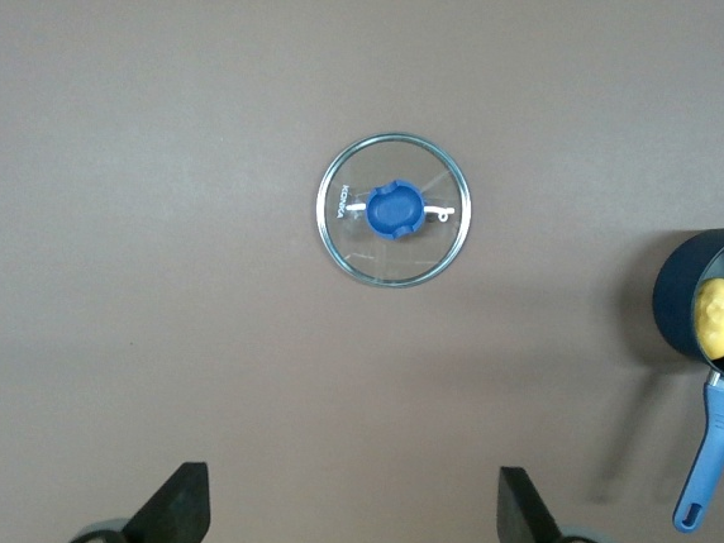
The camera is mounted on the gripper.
[request] If this camera image were flipped horizontally twice, which side of the yellow potato would the lid be on: left or right?
A. left
B. right
[reply] A.
[request] If a hook dragged the yellow potato horizontally until it lined up with the picture's centre, would it move left or right?
A. left
B. right
[reply] A.
[request] Which of the yellow potato or the lid would leave more free room in a box after being packed?
A. the yellow potato
B. the lid
[reply] A.
